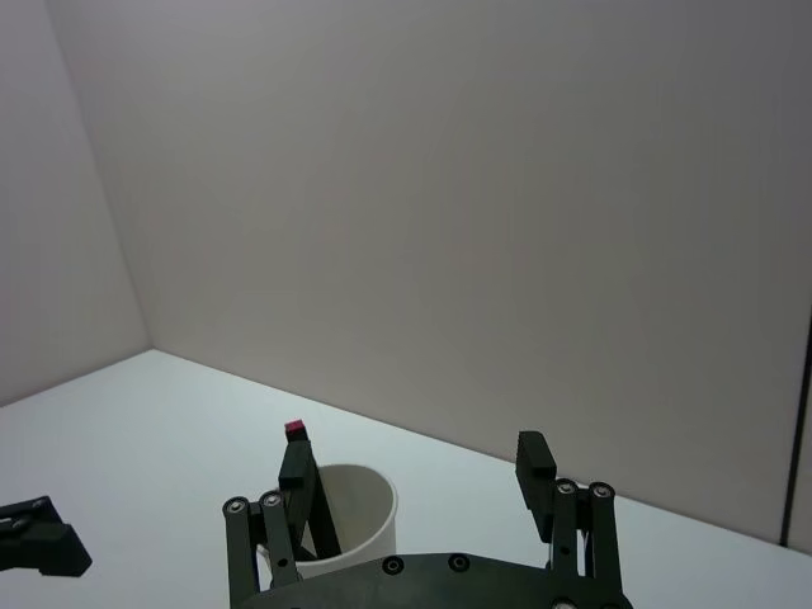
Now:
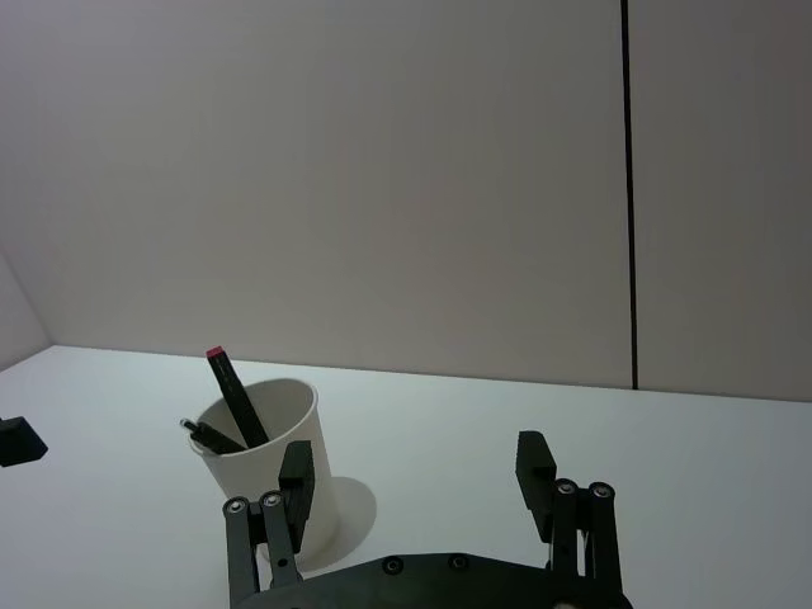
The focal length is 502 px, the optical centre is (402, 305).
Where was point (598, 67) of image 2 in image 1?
[795, 155]
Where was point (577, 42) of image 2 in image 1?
[772, 123]
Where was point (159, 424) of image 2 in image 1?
[230, 459]
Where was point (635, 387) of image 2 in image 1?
[781, 542]
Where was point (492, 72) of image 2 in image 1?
[652, 147]
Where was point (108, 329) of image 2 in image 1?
[202, 343]
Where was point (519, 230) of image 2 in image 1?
[655, 328]
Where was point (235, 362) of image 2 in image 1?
[315, 402]
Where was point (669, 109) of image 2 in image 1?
out of view
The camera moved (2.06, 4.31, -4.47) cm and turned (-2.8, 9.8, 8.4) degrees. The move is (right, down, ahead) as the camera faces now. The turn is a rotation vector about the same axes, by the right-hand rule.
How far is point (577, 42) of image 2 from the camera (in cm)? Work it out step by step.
In image 1: (772, 123)
Lens distortion: small
Without the rotation = (772, 123) rotated by (2.8, -9.8, -8.4) degrees = (631, 72)
Parallax in x = 631 − 577 = 54 px
Pixels from centre = 631 − 402 = 229 px
Depth = (focal length × move right − pixels from centre × move ahead) ÷ parallax = (502 × 2.06 − 229 × (-4.47)) ÷ 54 = (1034.12 − (-1023.63)) ÷ 54 = 2057.75 ÷ 54 = 38.1 cm
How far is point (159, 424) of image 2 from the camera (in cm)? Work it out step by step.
In image 1: (230, 459)
Lens distortion: small
Without the rotation = (230, 459) rotated by (2.8, -9.8, -8.4) degrees = (156, 474)
Parallax in y = 474 − 424 = 50 px
Pixels from centre = 474 − 305 = 169 px
Depth = (focal length × move down − pixels from centre × move ahead) ÷ parallax = (502 × 4.31 − 169 × (-4.47)) ÷ 50 = (2163.62 − (-755.43)) ÷ 50 = 2919.05 ÷ 50 = 58.4 cm
